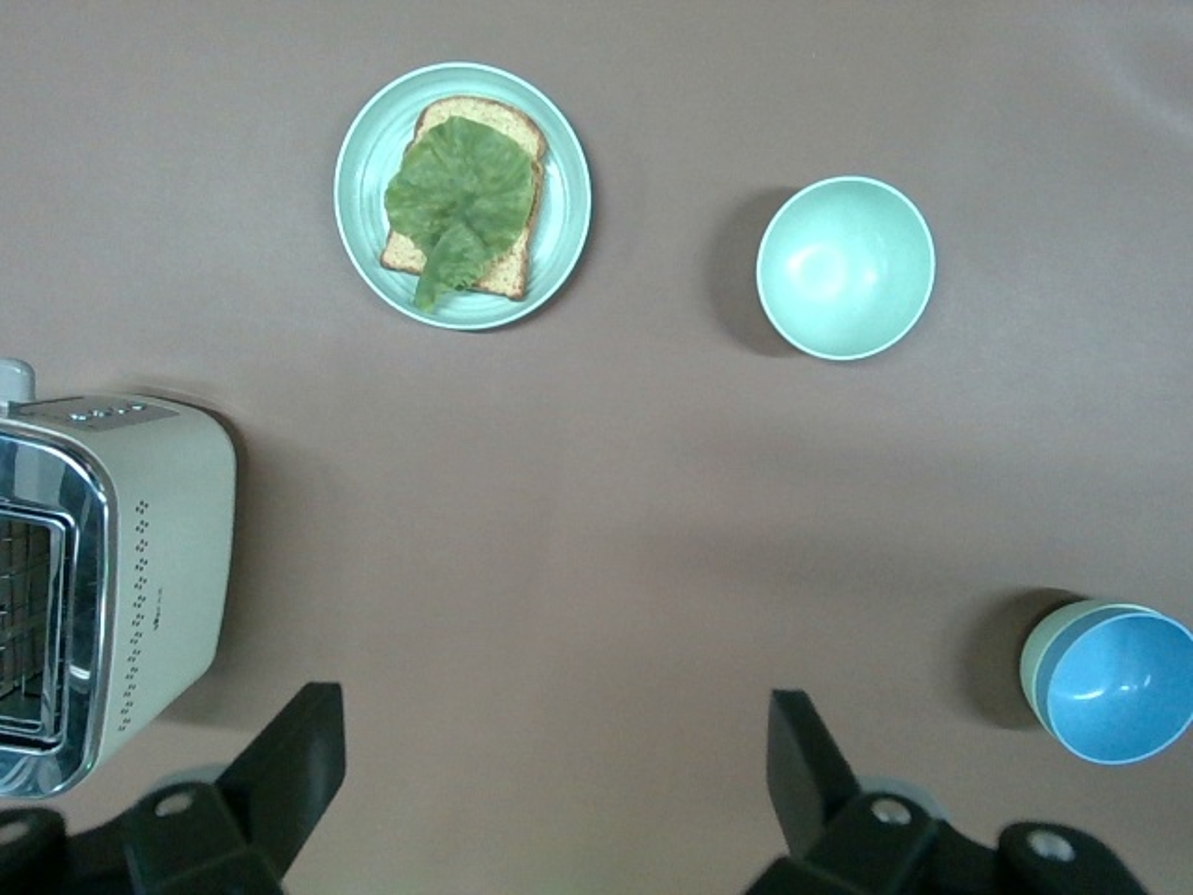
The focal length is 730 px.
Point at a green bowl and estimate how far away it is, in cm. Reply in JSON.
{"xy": [847, 256], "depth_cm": 58.3}
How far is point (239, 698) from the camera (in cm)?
65.1
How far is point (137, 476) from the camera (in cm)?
47.0
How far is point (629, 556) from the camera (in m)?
0.632
